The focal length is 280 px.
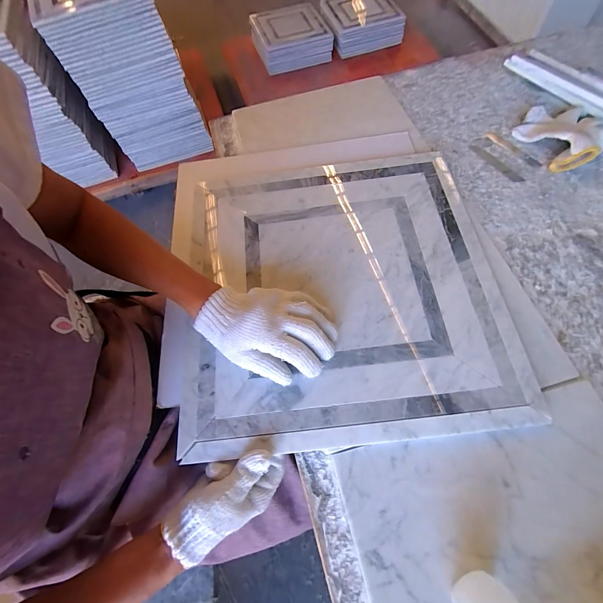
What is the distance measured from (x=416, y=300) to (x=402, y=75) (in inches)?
19.80

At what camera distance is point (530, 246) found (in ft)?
1.30

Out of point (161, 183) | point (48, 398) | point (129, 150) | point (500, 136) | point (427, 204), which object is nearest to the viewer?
point (48, 398)

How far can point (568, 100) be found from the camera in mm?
489

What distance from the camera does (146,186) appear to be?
1.44 metres

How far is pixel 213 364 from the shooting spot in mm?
337

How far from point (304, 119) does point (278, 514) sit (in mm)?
634

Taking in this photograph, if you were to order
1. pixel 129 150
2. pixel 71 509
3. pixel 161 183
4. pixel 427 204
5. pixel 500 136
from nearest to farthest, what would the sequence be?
1. pixel 71 509
2. pixel 427 204
3. pixel 500 136
4. pixel 129 150
5. pixel 161 183

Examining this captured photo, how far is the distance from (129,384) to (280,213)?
294mm

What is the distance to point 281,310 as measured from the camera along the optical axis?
30.7cm

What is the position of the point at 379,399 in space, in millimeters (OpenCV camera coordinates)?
(87, 109, 309)

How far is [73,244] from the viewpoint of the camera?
0.31m

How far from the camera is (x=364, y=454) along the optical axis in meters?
0.30

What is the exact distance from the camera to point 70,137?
1192mm

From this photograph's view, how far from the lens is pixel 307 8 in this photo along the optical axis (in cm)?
173.4

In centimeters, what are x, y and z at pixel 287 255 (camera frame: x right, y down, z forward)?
(-1.9, -6.3, 39.0)

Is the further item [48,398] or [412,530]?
[412,530]

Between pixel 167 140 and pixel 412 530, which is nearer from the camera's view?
pixel 412 530

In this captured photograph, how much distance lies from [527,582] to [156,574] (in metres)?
0.34

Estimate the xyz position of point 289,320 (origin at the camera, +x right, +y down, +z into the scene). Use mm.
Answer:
(-13, 20, 299)

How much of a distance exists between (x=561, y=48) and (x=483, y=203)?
0.46 meters

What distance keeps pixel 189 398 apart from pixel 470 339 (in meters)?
0.34
